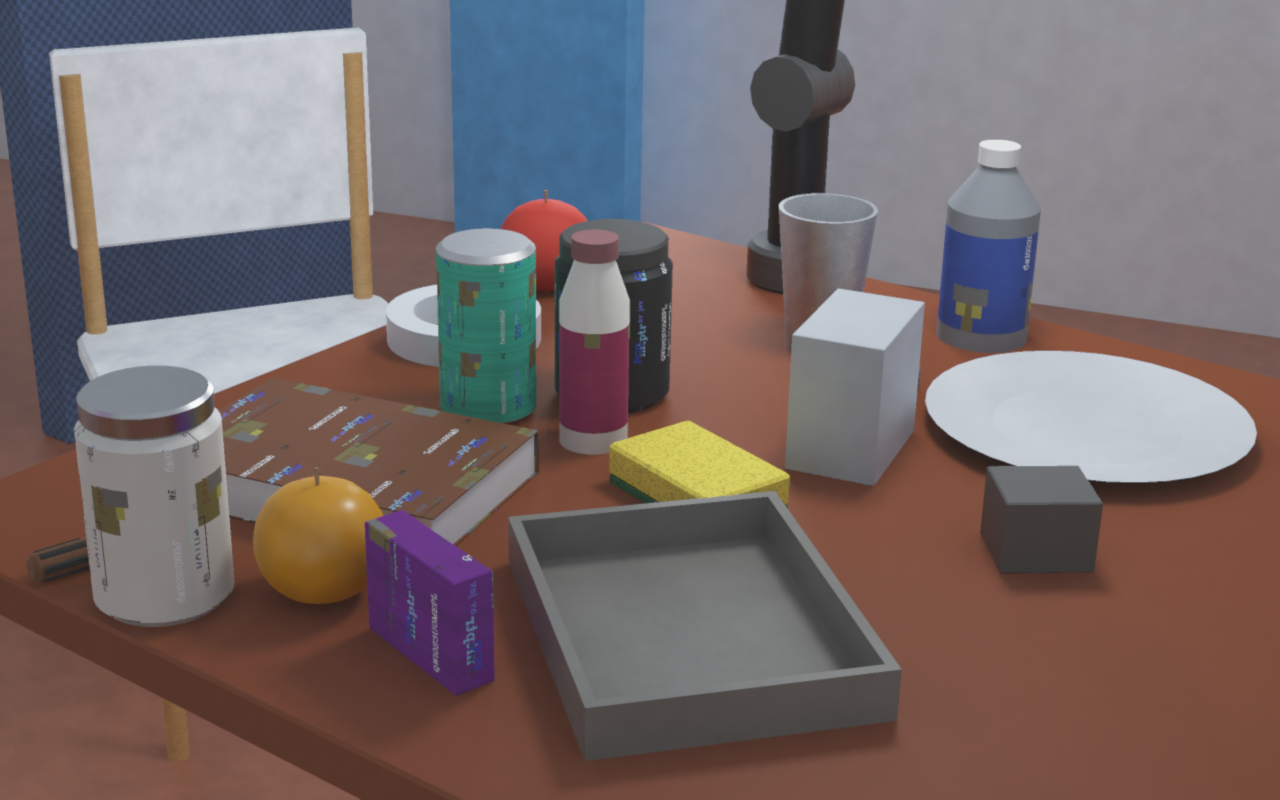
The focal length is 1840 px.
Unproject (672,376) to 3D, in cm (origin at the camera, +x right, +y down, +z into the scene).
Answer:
(2.4, -1.7, 133.0)

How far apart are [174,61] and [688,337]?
1303 millimetres

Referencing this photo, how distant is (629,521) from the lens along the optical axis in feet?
3.51

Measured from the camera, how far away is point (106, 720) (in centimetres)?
248.5

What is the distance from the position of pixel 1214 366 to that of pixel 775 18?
2772 millimetres

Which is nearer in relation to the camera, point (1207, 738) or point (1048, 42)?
point (1207, 738)

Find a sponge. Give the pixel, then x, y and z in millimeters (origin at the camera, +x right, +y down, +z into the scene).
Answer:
(689, 467), at (30, 41, 1127)

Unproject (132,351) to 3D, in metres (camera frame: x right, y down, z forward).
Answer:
(-0.685, -0.065, 2.480)

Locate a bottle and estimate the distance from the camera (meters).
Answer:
(989, 255), 1.353 meters

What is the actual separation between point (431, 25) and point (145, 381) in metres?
3.46

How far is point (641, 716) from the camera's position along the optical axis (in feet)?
2.90

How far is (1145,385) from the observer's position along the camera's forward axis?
4.281 ft

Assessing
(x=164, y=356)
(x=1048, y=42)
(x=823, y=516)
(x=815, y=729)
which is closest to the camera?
(x=815, y=729)

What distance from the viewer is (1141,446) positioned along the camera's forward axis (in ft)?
4.01

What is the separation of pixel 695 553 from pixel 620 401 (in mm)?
159

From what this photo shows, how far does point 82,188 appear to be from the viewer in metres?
2.45

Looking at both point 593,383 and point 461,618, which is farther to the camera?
point 593,383

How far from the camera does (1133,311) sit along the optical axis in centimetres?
397.0

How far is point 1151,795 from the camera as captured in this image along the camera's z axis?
870mm
